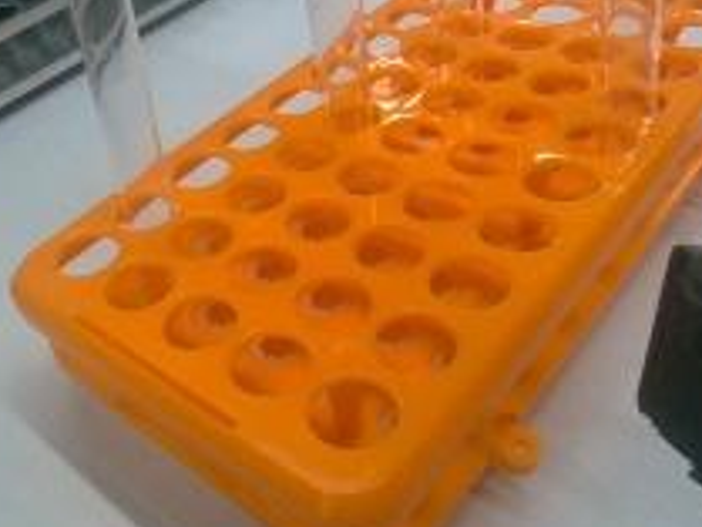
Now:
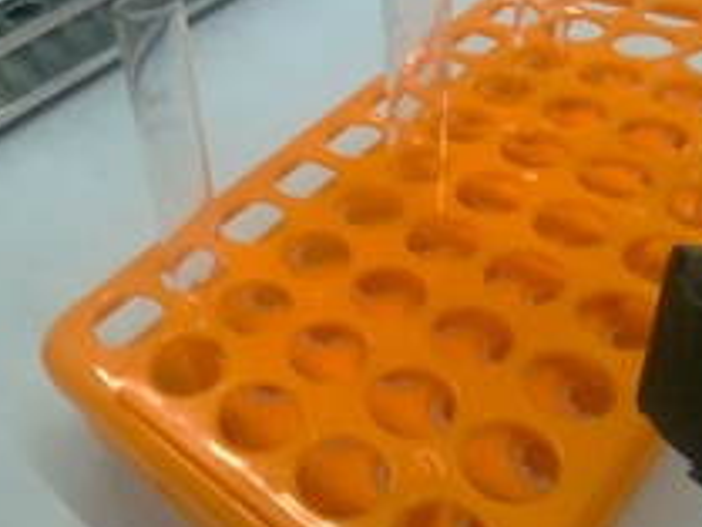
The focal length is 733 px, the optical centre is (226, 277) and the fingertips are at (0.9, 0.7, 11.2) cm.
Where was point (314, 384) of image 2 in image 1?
[249, 294]
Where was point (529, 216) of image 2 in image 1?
[445, 154]
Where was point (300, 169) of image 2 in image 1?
[249, 130]
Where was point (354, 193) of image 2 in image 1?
[293, 144]
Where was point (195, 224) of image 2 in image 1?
[148, 176]
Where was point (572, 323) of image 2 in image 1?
[476, 235]
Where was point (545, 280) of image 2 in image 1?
[456, 202]
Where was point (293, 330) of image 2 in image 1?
[233, 254]
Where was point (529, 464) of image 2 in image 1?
[436, 353]
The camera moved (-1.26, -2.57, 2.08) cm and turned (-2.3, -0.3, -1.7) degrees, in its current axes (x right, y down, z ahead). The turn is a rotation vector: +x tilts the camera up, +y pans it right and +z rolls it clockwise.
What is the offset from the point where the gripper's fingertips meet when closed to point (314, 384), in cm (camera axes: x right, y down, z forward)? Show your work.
Same point in image 1: (249, 294)
Lens distortion: small
Corrected for the turn = (249, 294) rotated by (2.3, 0.3, 1.7) degrees = (253, 265)
Shift in y = 265 - 384 = -119 px
Pixels from centre = 265 - 277 = -12 px
Depth = (focal length * move down - pixels from centre * move ahead) / shift = (733 * (-2.57) - (-12) * 2.08) / (-119) = (-1883.81 - (-24.96)) / (-119) = -1858.85 / (-119) = 15.6 cm
Right of the camera = (x - centre x) * depth / focal length = (314 - 226) * 15.6 / 733 = 1.9 cm
Down from the camera = (y - centre y) * depth / focal length = (384 - 277) * 15.6 / 733 = 2.3 cm
Offset = (right, down, depth) - fingertips = (1.9, 2.3, 15.6) - (0.9, 0.7, 11.2) = (1.0, 1.6, 4.4) cm
Is that point where the fingertips would close? no
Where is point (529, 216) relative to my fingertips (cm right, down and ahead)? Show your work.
Same point in image 1: (445, 154)
Lens distortion: small
Corrected for the turn = (445, 154) rotated by (2.3, 0.3, 1.7) degrees = (455, 130)
Shift in y = 130 - 216 = -86 px
Pixels from centre = 130 - 277 = -147 px
Depth = (focal length * move down - pixels from centre * move ahead) / shift = (733 * (-2.57) - (-147) * 2.08) / (-86) = (-1883.81 - (-305.76)) / (-86) = -1578.05 / (-86) = 18.3 cm
Right of the camera = (x - centre x) * depth / focal length = (529 - 226) * 18.3 / 733 = 7.6 cm
Down from the camera = (y - centre y) * depth / focal length = (216 - 277) * 18.3 / 733 = -1.5 cm
Offset = (right, down, depth) - fingertips = (7.6, -1.5, 18.3) - (0.9, 0.7, 11.2) = (6.7, -2.2, 7.1) cm
Is that point where the fingertips would close? no
